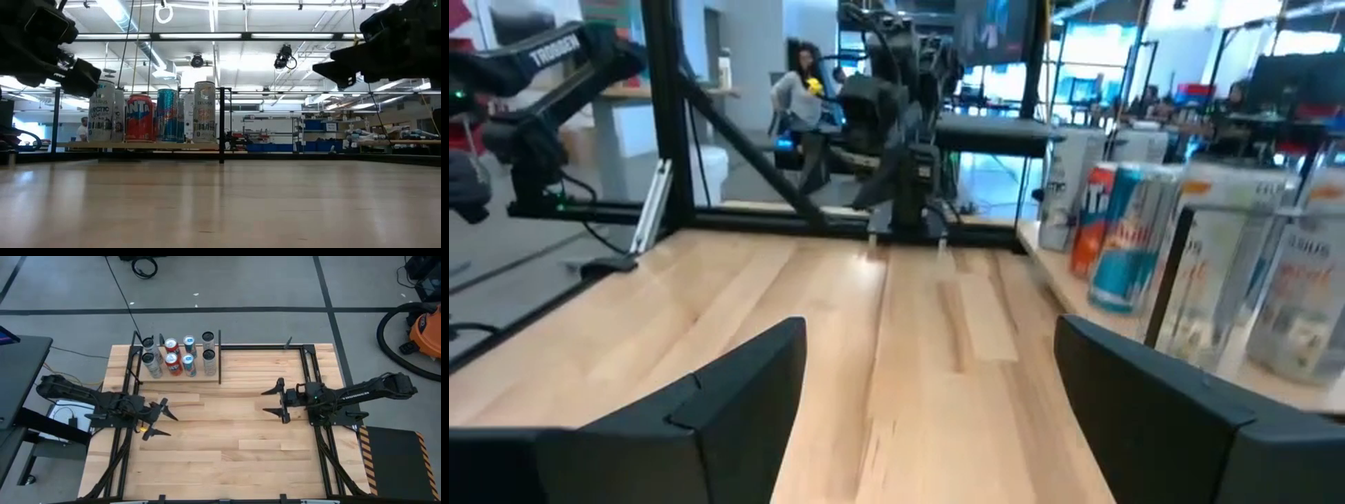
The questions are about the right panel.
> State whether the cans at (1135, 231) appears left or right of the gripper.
right
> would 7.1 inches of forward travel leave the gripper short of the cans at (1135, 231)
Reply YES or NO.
YES
